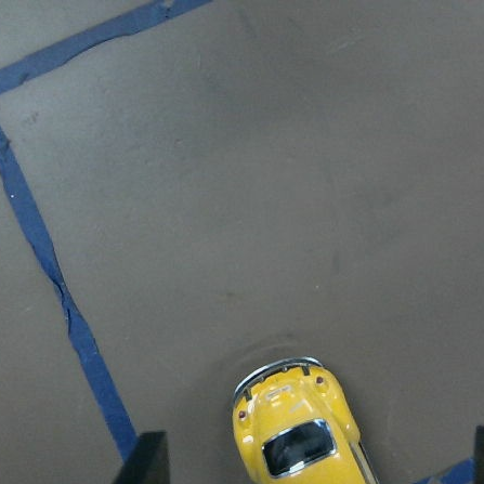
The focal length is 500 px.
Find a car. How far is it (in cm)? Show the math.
Location: (296, 432)
Edges: (248, 473), (359, 430)
Apparent span = √((359 − 248)² + (473 − 430)²) = 119 px
True span ≈ 4.8 cm
Depth = focal length × true span ÷ apparent span = 500 × 4.8 ÷ 119 = 20.2 cm
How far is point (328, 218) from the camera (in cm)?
22.0
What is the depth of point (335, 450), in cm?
18.6
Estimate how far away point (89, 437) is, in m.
0.219
